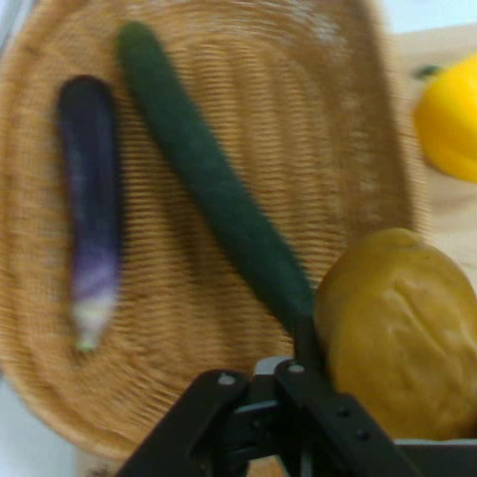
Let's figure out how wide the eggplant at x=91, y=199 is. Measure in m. 0.034 m
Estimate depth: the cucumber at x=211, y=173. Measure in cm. 37.8 cm
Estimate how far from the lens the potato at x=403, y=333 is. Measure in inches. 5.5 in
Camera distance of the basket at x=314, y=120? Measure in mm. 435 mm
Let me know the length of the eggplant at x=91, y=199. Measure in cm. 18.6 cm
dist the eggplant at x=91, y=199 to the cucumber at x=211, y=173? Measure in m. 0.090 m
